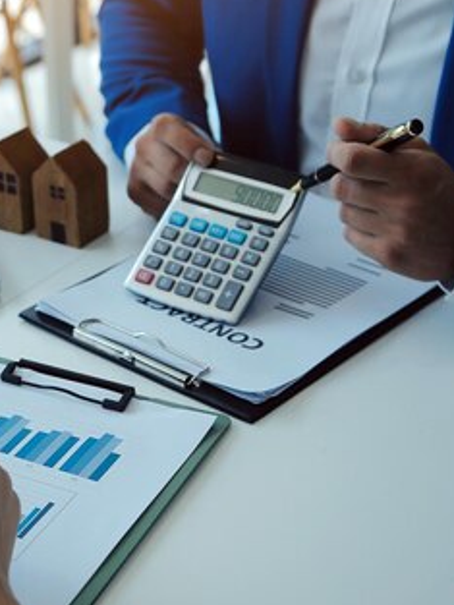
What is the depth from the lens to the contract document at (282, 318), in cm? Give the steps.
Edges: (34, 311), (438, 289)
Real size across the line of sight ≈ 38.5 cm
Apparent size = √((438 − 34)² + (311 − 289)²) = 405 px
Focal length ≈ 1100 px
Depth = focal length × real size ÷ apparent size = 1100 × 38.5 ÷ 405 = 104.6 cm
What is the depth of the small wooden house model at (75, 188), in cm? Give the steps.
Edges: (77, 141), (77, 248)
Real size across the line of sight ≈ 11.5 cm
Apparent size = 248 − 141 = 107 px
Depth = focal length × real size ÷ apparent size = 1100 × 11.5 ÷ 107 = 118.2 cm
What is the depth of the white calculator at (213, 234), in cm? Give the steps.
Edges: (252, 177), (178, 310)
Real size across the line of sight ≈ 14.8 cm
Apparent size = √((252 − 178)² + (310 − 177)²) = 152 px
Depth = focal length × real size ÷ apparent size = 1100 × 14.8 ÷ 152 = 107.1 cm
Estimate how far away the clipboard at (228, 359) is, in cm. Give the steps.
Edges: (21, 312), (439, 299)
Real size across the line of sight ≈ 36.9 cm
Apparent size = √((439 − 21)² + (312 − 299)²) = 418 px
Depth = focal length × real size ÷ apparent size = 1100 × 36.9 ÷ 418 = 97.1 cm
